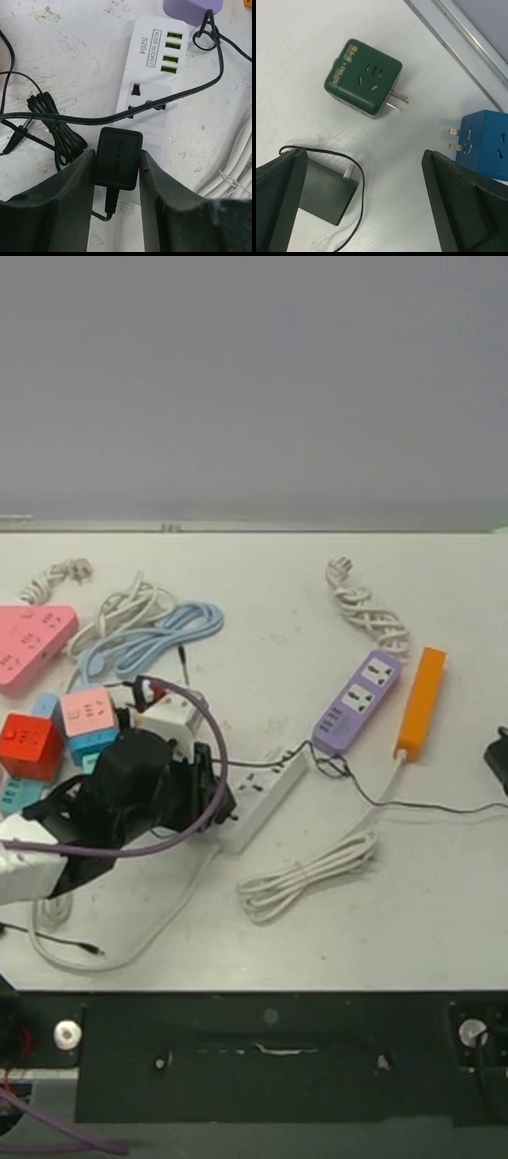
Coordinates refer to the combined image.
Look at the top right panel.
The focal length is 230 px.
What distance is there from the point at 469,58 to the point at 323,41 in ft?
0.587

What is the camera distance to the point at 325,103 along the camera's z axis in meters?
0.262

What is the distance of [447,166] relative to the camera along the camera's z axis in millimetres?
110

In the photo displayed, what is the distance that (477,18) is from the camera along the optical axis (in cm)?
30.2

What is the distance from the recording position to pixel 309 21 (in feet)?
0.882

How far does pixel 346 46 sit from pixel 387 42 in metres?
0.076

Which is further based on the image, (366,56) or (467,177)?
(366,56)

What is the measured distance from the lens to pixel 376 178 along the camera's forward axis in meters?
0.256

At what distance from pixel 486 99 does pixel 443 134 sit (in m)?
0.064

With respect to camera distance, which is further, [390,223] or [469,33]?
[469,33]

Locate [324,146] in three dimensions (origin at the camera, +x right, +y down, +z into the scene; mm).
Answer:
(-66, 23, 258)

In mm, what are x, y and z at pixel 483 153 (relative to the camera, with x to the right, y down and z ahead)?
(88, 24, 202)

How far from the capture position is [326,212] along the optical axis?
0.244 metres

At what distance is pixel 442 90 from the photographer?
266 mm

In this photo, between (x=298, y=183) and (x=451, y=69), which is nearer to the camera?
(x=298, y=183)

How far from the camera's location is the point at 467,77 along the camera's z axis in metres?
0.268

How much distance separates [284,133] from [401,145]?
5.34 inches
